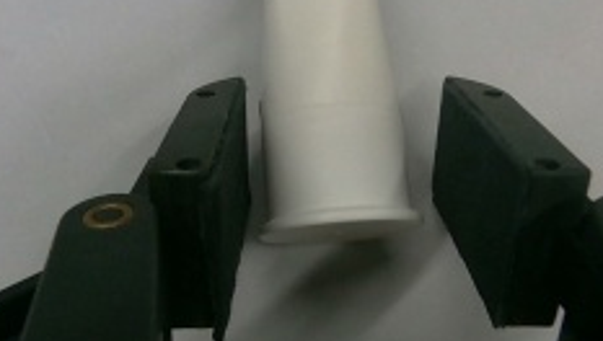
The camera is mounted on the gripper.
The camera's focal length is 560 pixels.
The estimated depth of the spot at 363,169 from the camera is 85 mm.
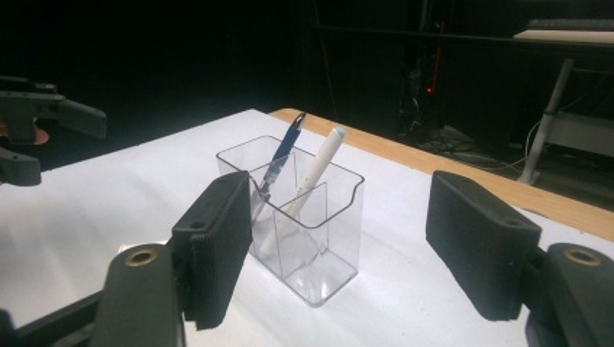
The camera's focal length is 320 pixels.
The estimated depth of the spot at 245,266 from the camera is 306 mm.
